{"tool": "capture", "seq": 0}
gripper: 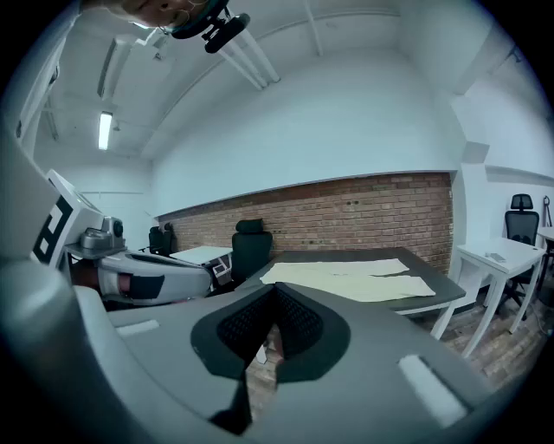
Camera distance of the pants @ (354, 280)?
Along the camera's viewing axis, the pants @ (354, 280) are 61.4 cm out.
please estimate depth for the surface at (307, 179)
As far as I can tell, the surface at (307, 179) is 112.4 cm from the camera.
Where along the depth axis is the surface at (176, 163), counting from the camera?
The surface at (176, 163) sits 210.0 cm from the camera.
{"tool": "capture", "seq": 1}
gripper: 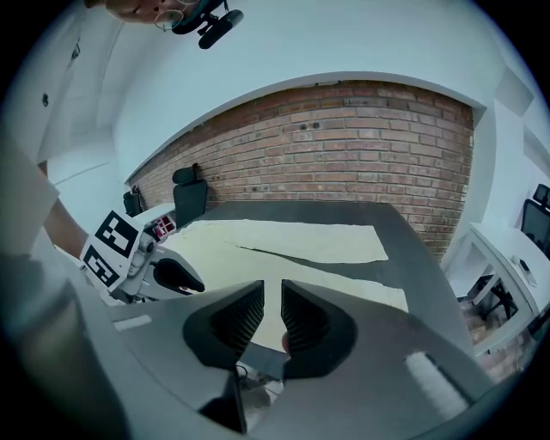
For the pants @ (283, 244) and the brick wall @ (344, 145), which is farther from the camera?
Out of the pants @ (283, 244) and the brick wall @ (344, 145), the one further from the camera is the brick wall.
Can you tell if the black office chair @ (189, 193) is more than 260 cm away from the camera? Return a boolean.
false
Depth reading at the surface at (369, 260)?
Along the camera's viewing axis, the surface at (369, 260) is 30.7 cm out.
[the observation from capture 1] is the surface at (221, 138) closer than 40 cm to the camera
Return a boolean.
false
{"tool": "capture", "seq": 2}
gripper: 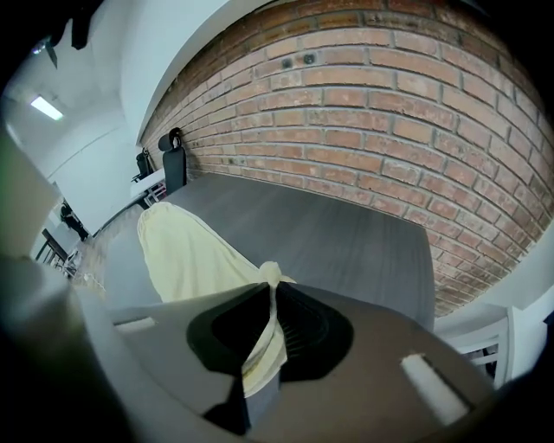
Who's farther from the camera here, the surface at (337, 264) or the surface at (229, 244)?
Comparing how far the surface at (337, 264) and the surface at (229, 244) are from the camera, the farther is the surface at (229, 244).
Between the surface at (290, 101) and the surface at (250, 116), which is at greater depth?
Given the surface at (290, 101) and the surface at (250, 116), the farther one from the lens is the surface at (250, 116).
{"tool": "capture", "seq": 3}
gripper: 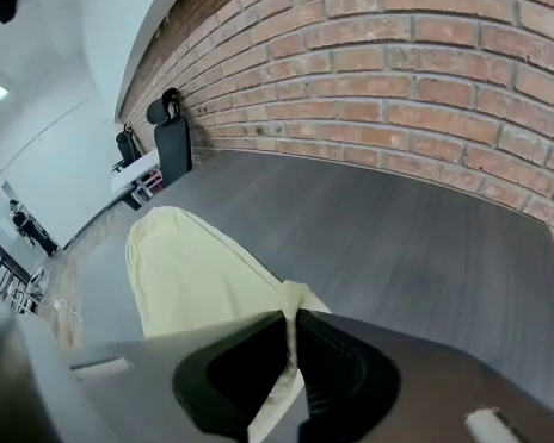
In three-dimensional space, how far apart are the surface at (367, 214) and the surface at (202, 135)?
The distance separating the surface at (367, 214) and the surface at (202, 135) is roughly 96.2 cm.
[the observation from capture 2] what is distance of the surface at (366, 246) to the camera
The range from the camera to the surface at (366, 246) is 28.5 cm.
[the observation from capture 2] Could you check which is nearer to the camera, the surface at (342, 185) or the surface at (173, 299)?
Between the surface at (173, 299) and the surface at (342, 185), the nearer to the camera turns out to be the surface at (173, 299).
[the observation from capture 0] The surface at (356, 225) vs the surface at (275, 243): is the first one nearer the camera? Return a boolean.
true
